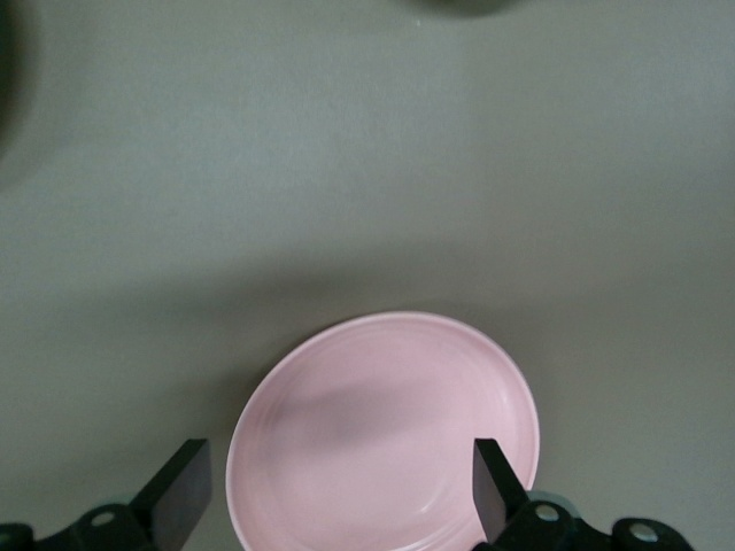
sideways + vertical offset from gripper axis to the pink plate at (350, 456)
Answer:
Left: 0.3 centimetres, down: 6.4 centimetres
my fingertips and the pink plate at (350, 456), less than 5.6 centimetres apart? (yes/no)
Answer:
No
